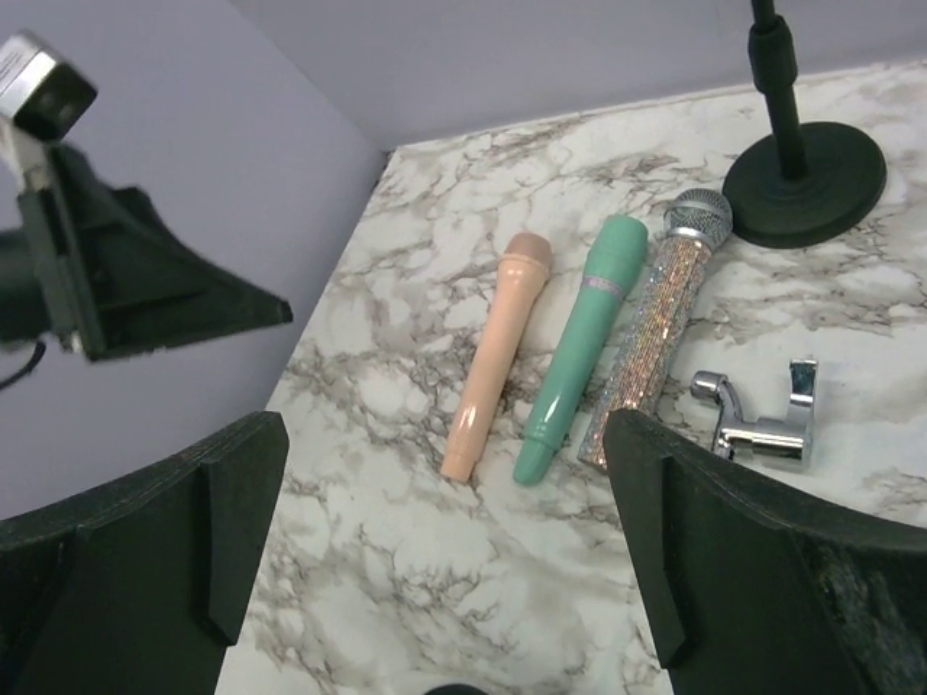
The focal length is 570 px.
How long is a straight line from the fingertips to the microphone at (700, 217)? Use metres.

The microphone at (700, 217) is 0.351 m away.

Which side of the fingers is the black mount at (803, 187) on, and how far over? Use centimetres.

It comes to 25.7 cm to the right.

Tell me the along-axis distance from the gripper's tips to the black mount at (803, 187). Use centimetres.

That'd be 27.8 cm.

